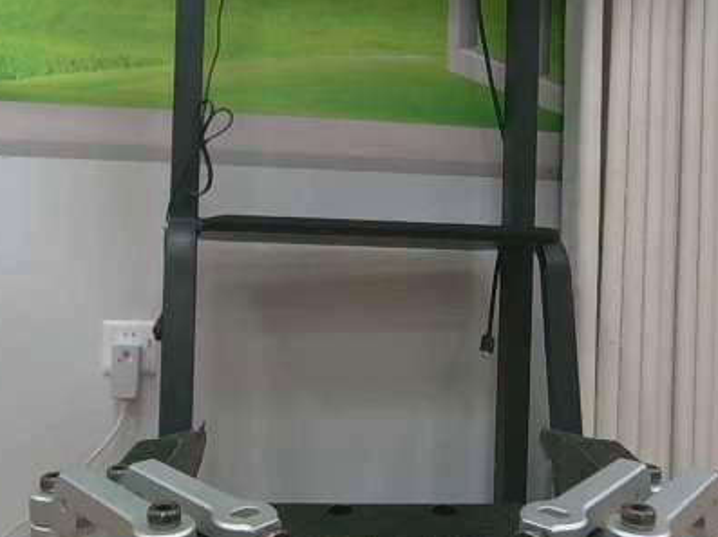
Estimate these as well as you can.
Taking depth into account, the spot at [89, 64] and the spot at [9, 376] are 504 mm apart.
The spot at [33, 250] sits 1085 mm from the camera.
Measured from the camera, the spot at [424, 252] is 1196 mm away.
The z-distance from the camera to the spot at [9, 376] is 1078 mm.
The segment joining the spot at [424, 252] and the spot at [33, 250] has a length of 625 mm.
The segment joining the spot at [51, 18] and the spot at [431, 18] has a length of 610 mm.
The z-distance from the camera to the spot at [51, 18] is 1087 mm.
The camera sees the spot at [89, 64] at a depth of 1098 mm.
